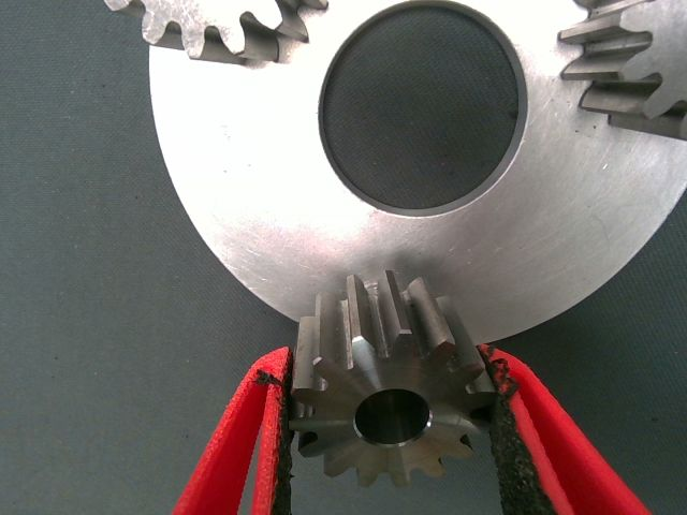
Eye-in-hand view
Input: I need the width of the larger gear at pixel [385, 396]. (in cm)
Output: 3.9 cm
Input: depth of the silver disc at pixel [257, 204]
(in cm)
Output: 11.6 cm
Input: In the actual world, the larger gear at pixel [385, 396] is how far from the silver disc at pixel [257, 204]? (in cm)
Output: 6.3 cm
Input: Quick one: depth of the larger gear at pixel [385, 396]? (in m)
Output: 0.087 m
